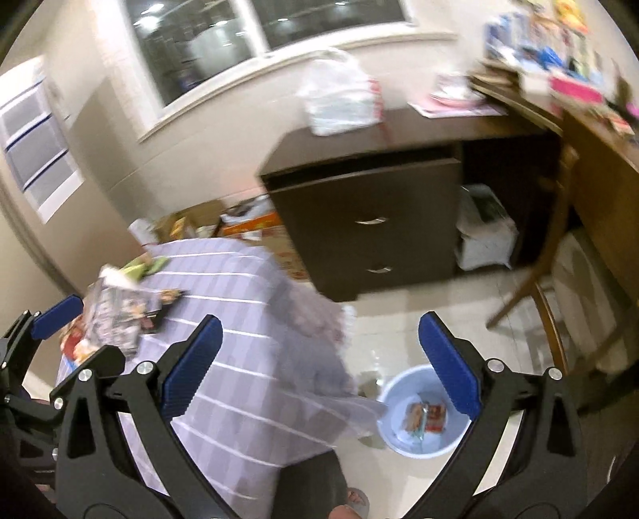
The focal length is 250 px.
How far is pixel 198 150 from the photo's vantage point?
107.4 cm

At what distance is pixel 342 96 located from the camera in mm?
664

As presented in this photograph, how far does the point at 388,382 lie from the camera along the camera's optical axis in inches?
29.18

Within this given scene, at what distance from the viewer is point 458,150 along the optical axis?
541mm

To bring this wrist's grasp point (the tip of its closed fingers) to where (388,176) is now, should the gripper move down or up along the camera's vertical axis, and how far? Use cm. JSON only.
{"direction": "up", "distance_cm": 22.0}

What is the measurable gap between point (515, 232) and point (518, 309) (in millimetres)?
308

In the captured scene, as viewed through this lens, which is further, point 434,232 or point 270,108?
point 270,108

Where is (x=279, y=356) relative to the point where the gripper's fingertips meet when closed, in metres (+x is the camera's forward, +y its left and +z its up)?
(0.080, 0.040, -0.065)

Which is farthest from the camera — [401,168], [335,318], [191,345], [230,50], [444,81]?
[230,50]

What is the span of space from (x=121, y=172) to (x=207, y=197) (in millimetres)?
714

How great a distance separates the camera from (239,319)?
24.0cm

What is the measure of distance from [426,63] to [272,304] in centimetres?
99.7

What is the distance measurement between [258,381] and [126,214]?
1942 millimetres

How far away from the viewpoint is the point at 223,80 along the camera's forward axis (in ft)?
2.97

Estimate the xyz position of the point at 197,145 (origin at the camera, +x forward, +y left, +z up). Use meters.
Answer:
(1.052, 0.623, 0.503)

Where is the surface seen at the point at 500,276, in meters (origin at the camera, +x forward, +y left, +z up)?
(0.866, -0.781, -0.132)

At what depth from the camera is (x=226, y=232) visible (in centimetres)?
109.0

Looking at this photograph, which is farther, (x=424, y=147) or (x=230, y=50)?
(x=230, y=50)

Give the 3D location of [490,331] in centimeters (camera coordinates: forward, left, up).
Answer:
(72.8, -63.5, -32.1)

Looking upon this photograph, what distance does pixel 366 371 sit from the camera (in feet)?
2.63

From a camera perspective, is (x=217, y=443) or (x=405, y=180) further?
(x=405, y=180)

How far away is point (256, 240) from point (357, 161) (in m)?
0.61

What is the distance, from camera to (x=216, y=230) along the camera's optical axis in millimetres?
1170

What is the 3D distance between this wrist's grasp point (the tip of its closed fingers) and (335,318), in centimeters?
41.0

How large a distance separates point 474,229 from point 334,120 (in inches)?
24.75

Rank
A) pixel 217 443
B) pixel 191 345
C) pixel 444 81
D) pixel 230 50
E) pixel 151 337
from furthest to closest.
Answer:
pixel 230 50, pixel 444 81, pixel 151 337, pixel 217 443, pixel 191 345

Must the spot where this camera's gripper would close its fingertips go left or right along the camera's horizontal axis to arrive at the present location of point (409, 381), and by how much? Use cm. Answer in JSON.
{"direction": "right", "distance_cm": 23.2}
